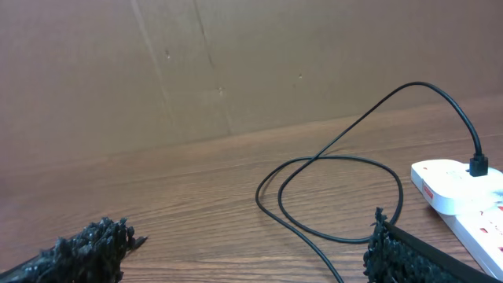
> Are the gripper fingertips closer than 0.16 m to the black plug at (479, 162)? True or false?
False.
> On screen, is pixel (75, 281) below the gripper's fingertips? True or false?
True.
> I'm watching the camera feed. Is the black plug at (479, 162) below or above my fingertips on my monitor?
Above.
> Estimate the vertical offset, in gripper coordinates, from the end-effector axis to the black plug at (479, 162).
Down by 0.054 m.
